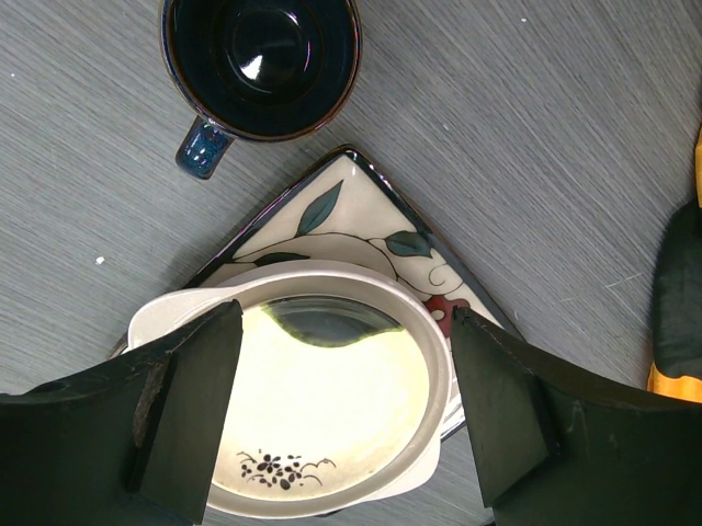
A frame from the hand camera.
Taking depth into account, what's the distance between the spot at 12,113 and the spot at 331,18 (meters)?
0.165 m

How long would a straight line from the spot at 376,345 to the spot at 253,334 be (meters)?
0.072 m

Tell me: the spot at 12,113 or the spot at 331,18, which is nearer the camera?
the spot at 331,18

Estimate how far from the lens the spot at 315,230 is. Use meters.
0.237 m

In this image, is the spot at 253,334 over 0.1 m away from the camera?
yes

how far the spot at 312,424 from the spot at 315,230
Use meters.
0.128 m

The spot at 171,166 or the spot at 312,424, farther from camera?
the spot at 312,424

